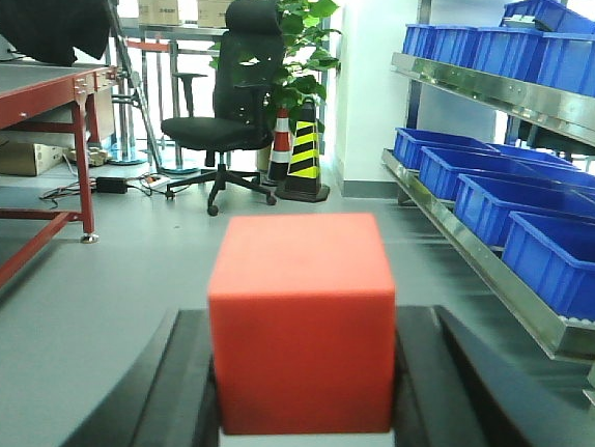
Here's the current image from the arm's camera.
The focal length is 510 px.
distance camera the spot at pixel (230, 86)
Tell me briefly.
Maybe 324 cm.
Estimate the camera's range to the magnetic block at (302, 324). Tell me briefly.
9 cm from the camera.
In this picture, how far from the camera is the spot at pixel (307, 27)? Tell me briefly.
The camera is 356 cm from the spot at pixel (307, 27).
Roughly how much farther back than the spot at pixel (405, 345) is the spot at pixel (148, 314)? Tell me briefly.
Approximately 187 cm.
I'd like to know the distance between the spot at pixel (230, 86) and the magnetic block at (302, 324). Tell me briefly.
330 cm
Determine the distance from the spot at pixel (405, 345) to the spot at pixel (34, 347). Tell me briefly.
Approximately 194 cm.
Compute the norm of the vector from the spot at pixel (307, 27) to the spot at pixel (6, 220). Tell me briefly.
Straight line: 225 cm.
